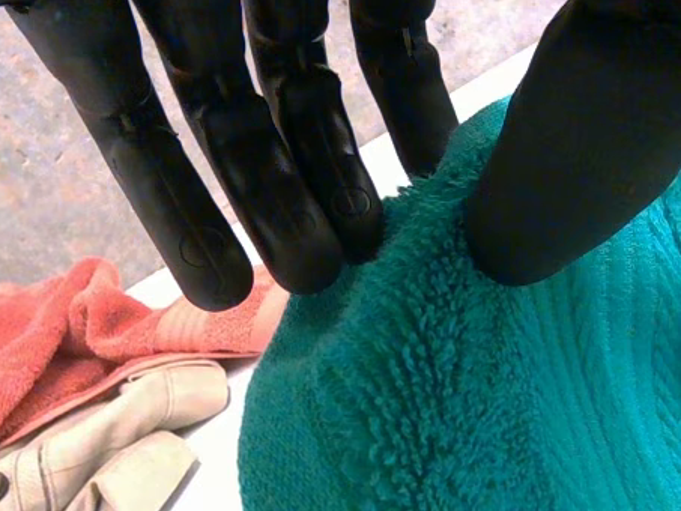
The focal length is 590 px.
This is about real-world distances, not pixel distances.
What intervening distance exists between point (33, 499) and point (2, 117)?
42.5 cm

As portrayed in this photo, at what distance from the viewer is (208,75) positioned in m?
0.122

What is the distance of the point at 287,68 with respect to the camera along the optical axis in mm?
136

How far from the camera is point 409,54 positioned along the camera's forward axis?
0.143 metres

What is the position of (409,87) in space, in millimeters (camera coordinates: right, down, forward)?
(17, -40, 144)

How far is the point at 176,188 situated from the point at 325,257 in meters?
0.033

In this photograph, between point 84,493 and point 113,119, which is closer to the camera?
point 113,119

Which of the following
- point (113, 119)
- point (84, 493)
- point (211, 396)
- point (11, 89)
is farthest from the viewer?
point (11, 89)

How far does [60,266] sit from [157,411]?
1.218 feet

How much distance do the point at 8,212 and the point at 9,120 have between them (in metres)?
0.088

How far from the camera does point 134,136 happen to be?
12.0cm

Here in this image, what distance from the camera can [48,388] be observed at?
366mm

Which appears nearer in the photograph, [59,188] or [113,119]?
[113,119]

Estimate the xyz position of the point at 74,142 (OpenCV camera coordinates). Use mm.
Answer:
(-265, -112, 612)

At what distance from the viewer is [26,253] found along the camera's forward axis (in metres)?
0.617

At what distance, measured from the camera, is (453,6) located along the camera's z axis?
2.438ft

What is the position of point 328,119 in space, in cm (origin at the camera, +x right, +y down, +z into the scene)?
(-0.2, -3.0, 13.2)

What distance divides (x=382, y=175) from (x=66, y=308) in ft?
1.080

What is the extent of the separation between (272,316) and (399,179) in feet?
0.827

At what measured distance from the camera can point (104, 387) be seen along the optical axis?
343mm

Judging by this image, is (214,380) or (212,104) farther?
(214,380)

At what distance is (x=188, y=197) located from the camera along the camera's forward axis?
12.0cm

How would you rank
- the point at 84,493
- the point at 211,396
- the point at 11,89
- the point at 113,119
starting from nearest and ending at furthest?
the point at 113,119 < the point at 84,493 < the point at 211,396 < the point at 11,89
